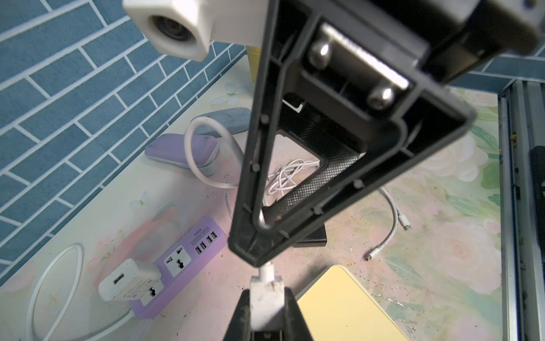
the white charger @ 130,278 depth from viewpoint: 9.3 inches.
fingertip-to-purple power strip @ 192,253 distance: 9.4 inches.
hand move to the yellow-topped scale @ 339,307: Right 3.6 inches, then down 5.8 inches, then forward 3.3 inches.
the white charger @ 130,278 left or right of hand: Left.
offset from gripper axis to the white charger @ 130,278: Left 6.6 inches, then down 4.6 inches.
